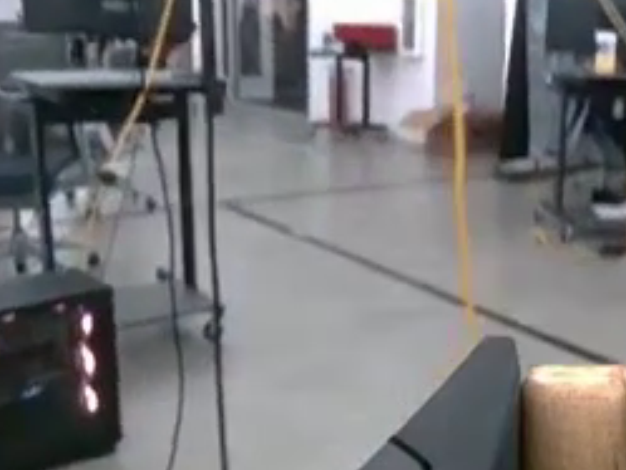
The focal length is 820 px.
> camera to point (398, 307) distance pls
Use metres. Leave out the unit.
3.53
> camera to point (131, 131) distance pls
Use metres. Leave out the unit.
3.00
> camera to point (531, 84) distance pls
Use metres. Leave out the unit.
5.44
